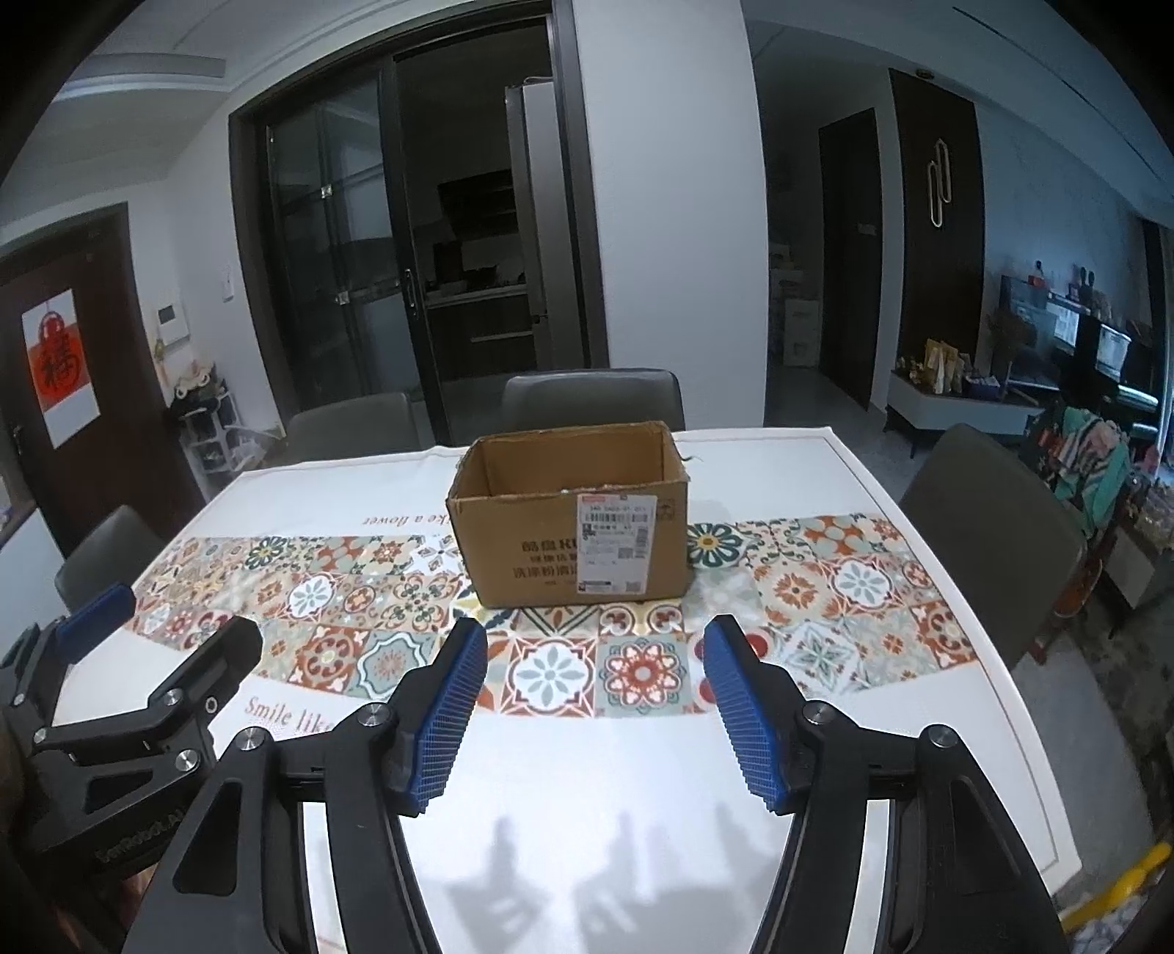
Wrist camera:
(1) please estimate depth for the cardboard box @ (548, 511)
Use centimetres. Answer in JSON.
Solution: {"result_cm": 42.1}
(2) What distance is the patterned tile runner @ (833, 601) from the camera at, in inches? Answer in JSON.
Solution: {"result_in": 17.8}
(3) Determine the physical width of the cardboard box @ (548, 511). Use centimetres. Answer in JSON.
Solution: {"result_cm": 22.6}
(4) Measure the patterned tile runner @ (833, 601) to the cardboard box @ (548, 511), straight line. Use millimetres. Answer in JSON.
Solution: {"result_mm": 331}
